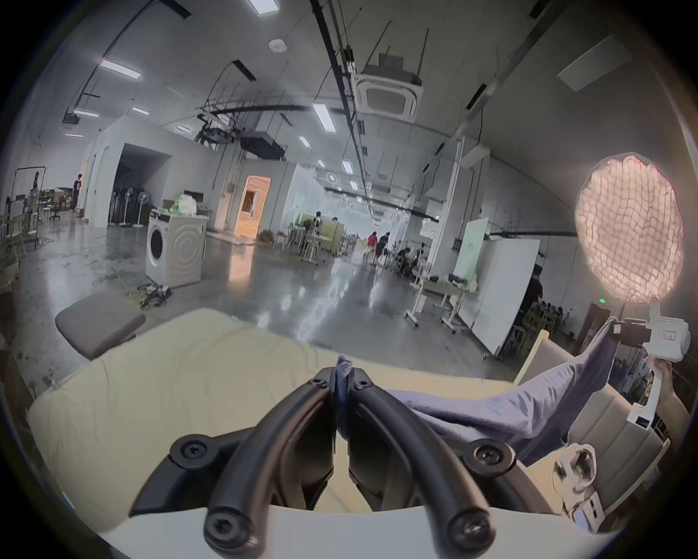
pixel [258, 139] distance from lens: 4.93 metres
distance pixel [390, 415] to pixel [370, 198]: 7.46 metres
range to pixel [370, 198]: 6.89 metres
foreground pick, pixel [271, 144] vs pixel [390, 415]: pixel [390, 415]
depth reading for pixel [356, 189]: 7.08 metres
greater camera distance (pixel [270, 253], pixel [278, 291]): pixel [270, 253]
